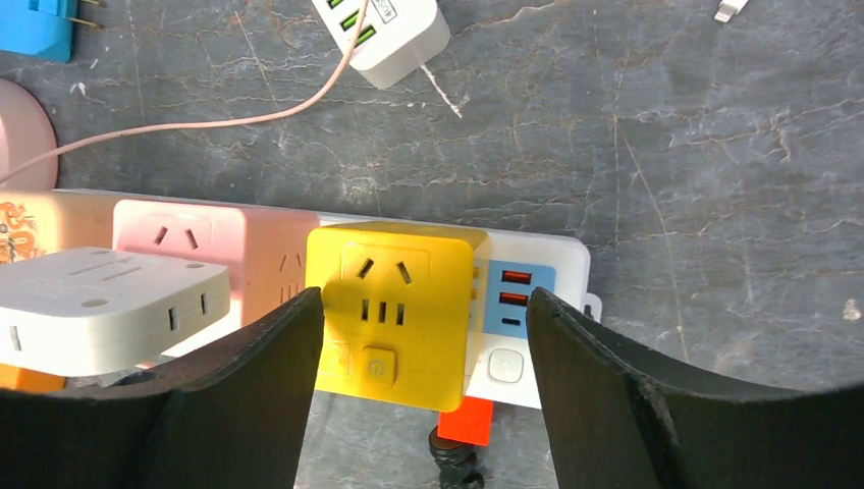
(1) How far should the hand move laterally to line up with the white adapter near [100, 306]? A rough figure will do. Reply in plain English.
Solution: The lateral shift required before the jaws line up with the white adapter near [100, 306] is 84 mm left.
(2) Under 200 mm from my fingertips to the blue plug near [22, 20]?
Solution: No.
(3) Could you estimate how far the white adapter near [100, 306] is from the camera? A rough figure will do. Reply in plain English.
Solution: The white adapter near [100, 306] lies at roughly 113 mm from the camera.
